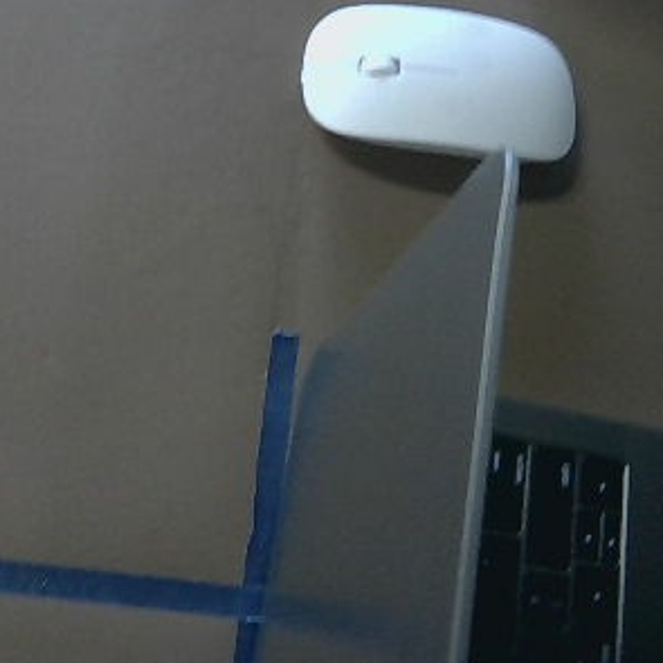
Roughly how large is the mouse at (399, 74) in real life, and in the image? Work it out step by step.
Physical size ≈ 10.9 cm
Endpoints: (304, 63), (574, 96)
Apparent size = √((574 - 304)² + (96 - 63)²) = 272 px
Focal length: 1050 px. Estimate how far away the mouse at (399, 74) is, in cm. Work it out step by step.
Distance = focal length · physical size / apparent size = 1050 · 10.9 / 272 = 42.1 cm
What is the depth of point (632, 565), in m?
0.364
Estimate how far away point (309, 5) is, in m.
0.418
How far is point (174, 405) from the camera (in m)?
0.352
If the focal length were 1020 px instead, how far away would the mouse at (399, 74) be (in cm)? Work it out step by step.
Distance = focal length · physical size / apparent size = 1020 · 10.9 / 272 = 40.9 cm
